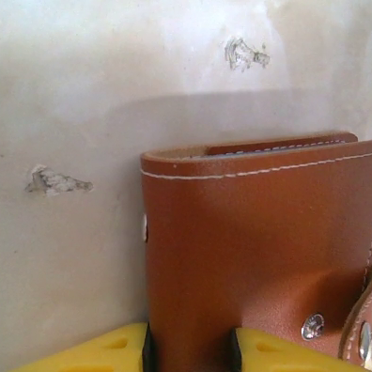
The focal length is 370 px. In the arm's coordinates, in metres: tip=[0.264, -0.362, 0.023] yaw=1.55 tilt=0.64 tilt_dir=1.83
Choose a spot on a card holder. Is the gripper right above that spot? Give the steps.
Card holder: at (266, 263)
Where the gripper would land: (193, 344)
Gap right in the image ≈ 0.014 m
Gap up in the image ≈ 0.022 m
Image right, in the arm's axes = (cos(yaw), sin(yaw)) = (cos(1.55), sin(1.55)) = (0.021, 1.000)
Image up, in the arm's axes = (-sin(yaw), cos(yaw)) = (-1.000, 0.021)
Move = gap right × image right + gap up × image up = 0.014 × (0.021, 1.000) + 0.022 × (-1.000, 0.021) = (-0.022, 0.014) m
Target = tip + move = (0.264, -0.362) + (-0.022, 0.014) = (0.242, -0.348) m
Length of the move = √((-0.022)² + 0.014²) = 0.026 m
Lined up (within 0.02 m)? 0.026 ≥ 0.02, so no
